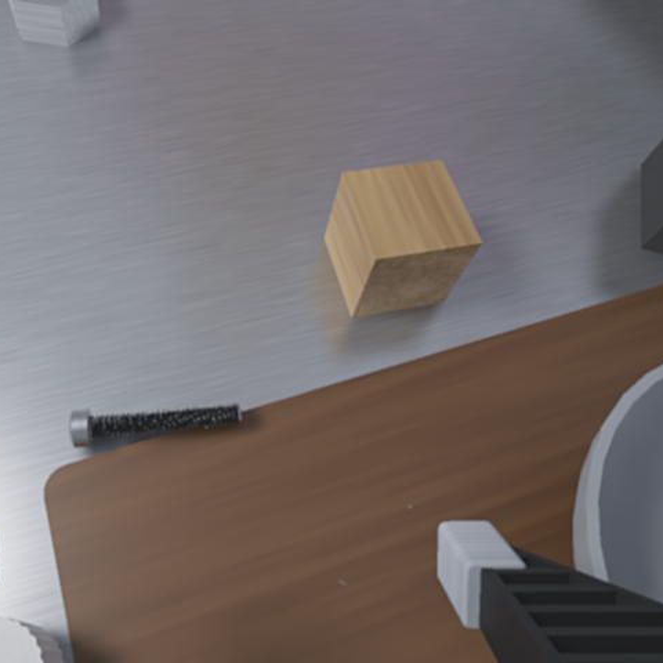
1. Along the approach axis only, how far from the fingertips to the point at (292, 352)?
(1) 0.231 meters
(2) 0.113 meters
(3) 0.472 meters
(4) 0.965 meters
(2) 0.113 meters
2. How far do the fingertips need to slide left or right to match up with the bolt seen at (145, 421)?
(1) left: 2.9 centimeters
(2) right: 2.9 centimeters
(1) left: 2.9 centimeters
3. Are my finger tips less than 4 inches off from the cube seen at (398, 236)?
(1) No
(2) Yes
(1) No
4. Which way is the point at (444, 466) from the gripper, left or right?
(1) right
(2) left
(1) right
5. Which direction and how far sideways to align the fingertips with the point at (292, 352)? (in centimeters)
Right: 1.9 centimeters.
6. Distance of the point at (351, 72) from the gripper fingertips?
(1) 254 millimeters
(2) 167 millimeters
(1) 254 millimeters
